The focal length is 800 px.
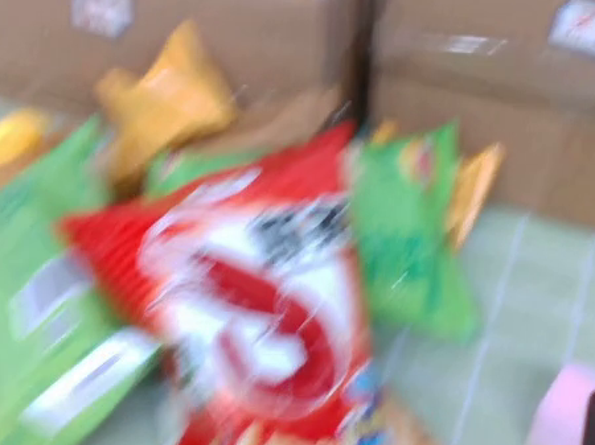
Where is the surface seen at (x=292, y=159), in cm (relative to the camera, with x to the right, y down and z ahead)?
(-0.3, -3.5, 43.9)

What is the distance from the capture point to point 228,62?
1.771 feet

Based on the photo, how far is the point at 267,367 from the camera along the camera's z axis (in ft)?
1.24

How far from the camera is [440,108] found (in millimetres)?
539

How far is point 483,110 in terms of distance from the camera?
526 mm

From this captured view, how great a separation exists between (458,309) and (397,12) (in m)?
0.19

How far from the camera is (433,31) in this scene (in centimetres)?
49.9

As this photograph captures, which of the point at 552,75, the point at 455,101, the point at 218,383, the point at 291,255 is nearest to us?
the point at 218,383

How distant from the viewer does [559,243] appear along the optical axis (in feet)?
1.82

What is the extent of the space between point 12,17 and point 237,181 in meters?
0.26

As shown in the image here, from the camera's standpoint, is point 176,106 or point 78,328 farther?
point 176,106

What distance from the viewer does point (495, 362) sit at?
48.1 cm

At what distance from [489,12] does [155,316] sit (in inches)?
10.37

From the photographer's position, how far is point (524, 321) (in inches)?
19.85

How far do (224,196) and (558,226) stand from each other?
0.27 meters

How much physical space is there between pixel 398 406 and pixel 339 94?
0.22 m

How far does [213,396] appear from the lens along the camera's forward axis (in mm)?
368

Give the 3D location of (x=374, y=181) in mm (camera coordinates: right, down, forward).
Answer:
(47, -25, 487)

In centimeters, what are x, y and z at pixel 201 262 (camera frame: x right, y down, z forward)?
(-4.7, 1.9, 39.2)

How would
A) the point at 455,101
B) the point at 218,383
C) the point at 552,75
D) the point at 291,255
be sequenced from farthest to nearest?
the point at 455,101 → the point at 552,75 → the point at 291,255 → the point at 218,383

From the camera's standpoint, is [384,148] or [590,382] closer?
[590,382]

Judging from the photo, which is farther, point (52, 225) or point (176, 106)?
point (176, 106)

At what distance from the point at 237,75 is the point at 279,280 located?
19.7 centimetres
